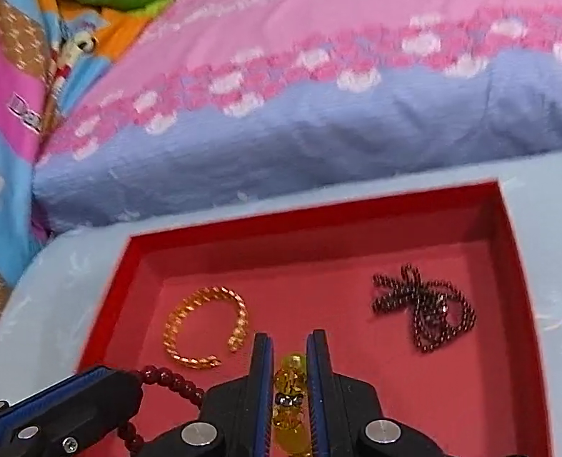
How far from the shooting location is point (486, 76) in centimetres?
30.3

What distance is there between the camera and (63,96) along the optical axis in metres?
0.556

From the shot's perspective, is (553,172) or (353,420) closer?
(353,420)

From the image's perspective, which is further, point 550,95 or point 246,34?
point 246,34

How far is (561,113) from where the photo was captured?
27.8 cm

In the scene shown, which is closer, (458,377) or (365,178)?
(458,377)

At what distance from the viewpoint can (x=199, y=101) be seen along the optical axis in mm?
425

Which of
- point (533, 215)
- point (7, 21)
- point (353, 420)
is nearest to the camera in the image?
point (353, 420)

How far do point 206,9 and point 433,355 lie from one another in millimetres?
647

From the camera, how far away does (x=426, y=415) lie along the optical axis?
0.640ft

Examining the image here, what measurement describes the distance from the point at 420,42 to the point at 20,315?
45.9 centimetres

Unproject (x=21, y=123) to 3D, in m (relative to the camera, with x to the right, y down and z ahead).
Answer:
(-0.324, -0.132, 0.473)

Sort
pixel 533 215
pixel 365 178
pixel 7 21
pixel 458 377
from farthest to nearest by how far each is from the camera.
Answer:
pixel 7 21 → pixel 365 178 → pixel 533 215 → pixel 458 377

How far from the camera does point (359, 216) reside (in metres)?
0.251

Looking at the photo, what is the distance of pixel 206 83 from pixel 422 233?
0.302m

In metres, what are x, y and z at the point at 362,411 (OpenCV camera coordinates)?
(0.017, 0.038, 0.086)

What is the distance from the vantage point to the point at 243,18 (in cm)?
56.1

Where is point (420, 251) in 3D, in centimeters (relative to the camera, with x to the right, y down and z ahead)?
(8.5, 1.4, 25.9)

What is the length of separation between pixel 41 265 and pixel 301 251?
0.297m

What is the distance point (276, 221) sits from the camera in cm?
26.5

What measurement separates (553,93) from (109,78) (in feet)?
1.867

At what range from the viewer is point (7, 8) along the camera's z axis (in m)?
0.511

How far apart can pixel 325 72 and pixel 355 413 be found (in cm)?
35.0
